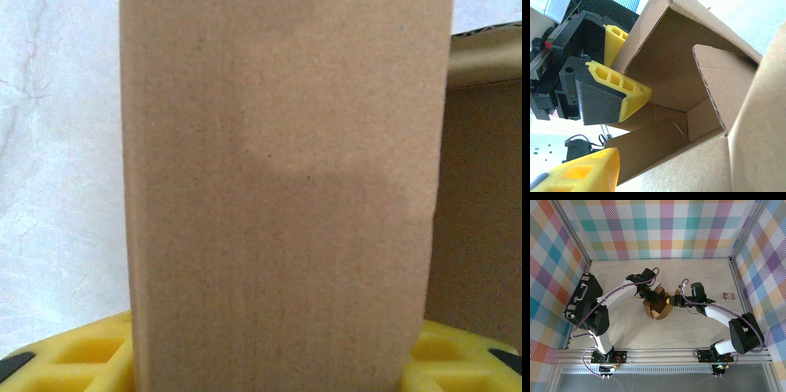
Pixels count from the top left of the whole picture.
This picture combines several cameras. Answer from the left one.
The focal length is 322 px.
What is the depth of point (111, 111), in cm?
18.2
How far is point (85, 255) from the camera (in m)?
0.190
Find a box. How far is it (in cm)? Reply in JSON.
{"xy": [286, 204], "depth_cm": 4.9}
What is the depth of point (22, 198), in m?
0.179
